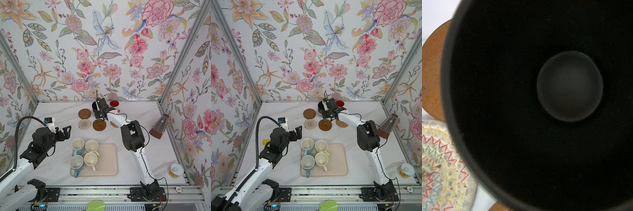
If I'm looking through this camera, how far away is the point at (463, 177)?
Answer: Roughly 16.6 centimeters
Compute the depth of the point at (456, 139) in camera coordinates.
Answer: Roughly 6.1 centimeters
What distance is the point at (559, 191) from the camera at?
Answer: Roughly 6.5 centimeters
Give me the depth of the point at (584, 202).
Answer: Roughly 5.7 centimeters
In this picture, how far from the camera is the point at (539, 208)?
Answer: Roughly 5.4 centimeters
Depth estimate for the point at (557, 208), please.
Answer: Roughly 5.5 centimeters
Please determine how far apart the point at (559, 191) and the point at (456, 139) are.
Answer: Roughly 3.9 centimeters
